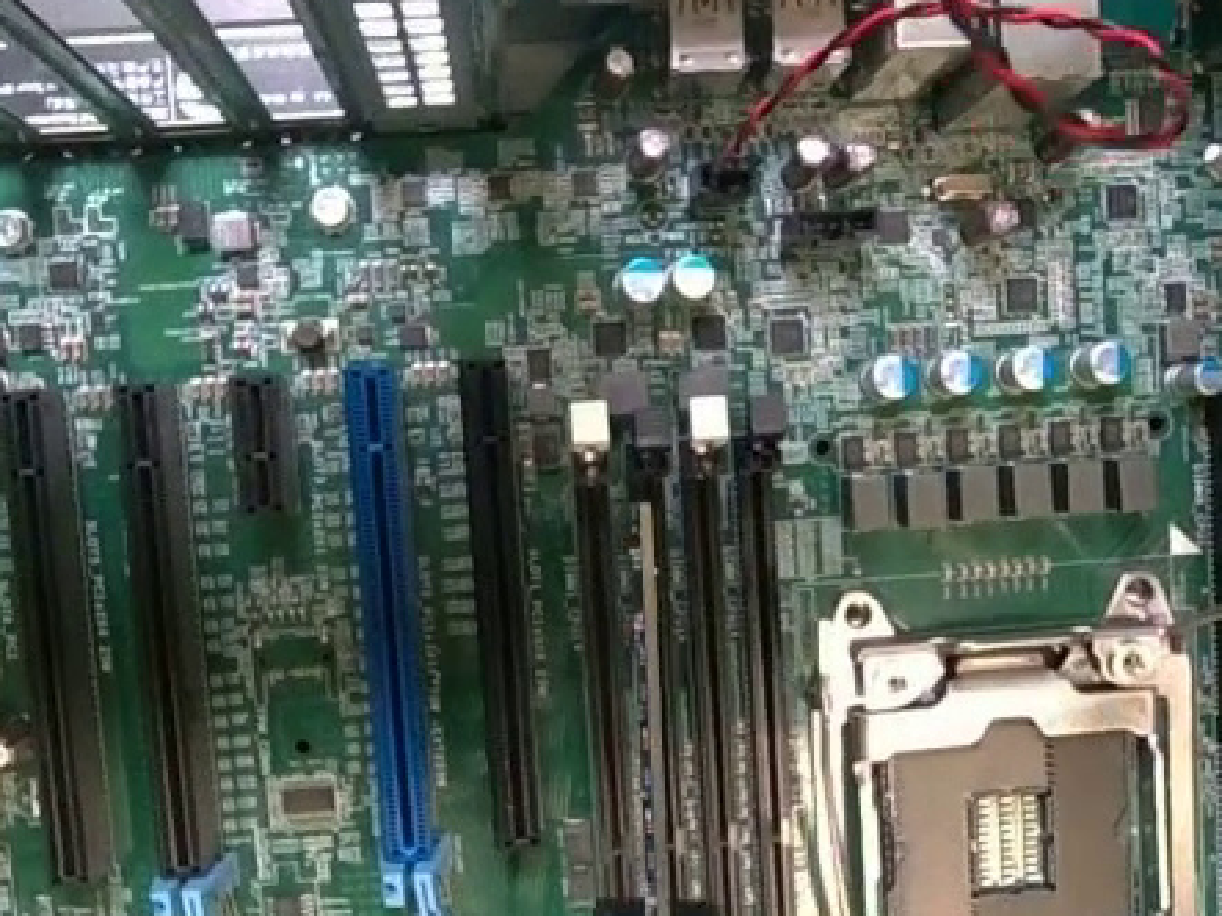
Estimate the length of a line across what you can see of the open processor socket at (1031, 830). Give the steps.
Real span ≈ 7.0 cm
Endpoints: (851, 840), (1195, 822)
Span in the image = √((1195 - 851)² + (840 - 822)²) = 344 px
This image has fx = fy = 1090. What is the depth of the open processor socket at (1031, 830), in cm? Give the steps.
Distance = focal length · real span / span in the image = 1090 · 7.0 / 344 = 22.2 cm
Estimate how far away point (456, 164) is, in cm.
20.1
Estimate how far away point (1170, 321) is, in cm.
20.8
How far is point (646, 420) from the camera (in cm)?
18.7
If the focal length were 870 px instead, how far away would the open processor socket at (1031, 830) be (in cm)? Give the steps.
Distance = focal length · real span / span in the image = 870 · 7.0 / 344 = 17.7 cm
